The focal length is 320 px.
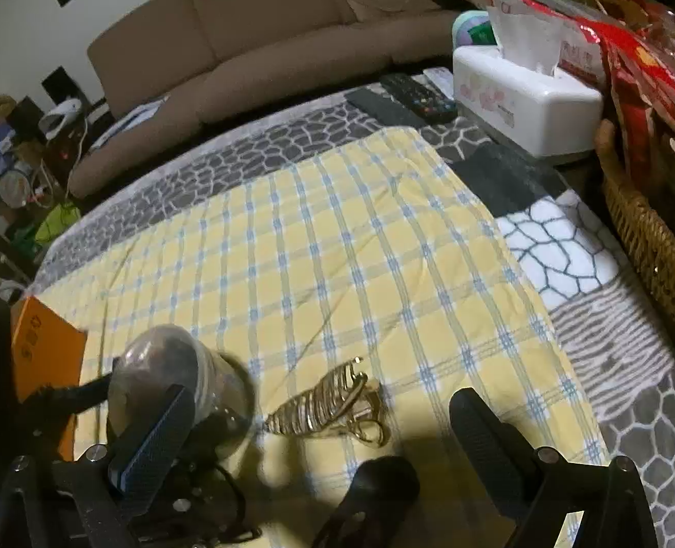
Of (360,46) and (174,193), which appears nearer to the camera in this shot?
(174,193)

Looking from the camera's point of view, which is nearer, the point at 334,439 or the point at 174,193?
the point at 334,439

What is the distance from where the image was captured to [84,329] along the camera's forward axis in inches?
11.34

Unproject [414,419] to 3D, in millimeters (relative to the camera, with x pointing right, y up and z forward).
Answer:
(47, -86, 170)

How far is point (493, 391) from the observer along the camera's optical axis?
16.6cm

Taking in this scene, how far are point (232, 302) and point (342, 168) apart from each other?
18.4 centimetres

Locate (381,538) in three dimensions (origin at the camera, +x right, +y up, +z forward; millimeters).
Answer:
(24, -129, 114)

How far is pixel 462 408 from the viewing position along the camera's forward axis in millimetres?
96

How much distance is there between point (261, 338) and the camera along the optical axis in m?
0.229

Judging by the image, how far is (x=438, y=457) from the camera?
0.502 feet

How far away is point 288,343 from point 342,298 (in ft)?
0.170

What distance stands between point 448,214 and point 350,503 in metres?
0.227

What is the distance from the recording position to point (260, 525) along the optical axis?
0.477 feet

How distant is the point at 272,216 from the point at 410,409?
0.226 metres

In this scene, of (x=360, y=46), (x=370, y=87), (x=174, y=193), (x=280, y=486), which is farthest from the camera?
(x=360, y=46)

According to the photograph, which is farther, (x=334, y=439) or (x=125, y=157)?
(x=125, y=157)

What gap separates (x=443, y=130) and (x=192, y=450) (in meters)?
0.391

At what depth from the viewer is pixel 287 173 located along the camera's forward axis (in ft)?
1.162

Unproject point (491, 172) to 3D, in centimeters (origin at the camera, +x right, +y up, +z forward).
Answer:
(15.2, 10.2, 27.4)

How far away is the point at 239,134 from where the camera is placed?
47.6 cm

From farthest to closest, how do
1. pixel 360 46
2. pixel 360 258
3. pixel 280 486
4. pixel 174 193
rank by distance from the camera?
pixel 360 46, pixel 174 193, pixel 360 258, pixel 280 486

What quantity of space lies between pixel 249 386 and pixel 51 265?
57.6cm

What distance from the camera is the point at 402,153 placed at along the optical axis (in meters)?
0.317
